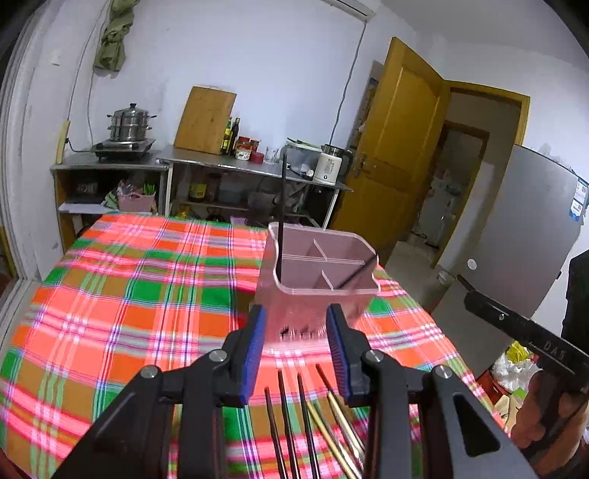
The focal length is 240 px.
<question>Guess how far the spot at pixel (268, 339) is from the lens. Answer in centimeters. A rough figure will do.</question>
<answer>28</answer>
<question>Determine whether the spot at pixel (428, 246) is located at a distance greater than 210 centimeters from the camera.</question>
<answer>Yes.</answer>
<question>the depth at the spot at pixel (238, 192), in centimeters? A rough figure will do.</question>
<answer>157</answer>
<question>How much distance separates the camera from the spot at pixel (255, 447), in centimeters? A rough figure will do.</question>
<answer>16</answer>
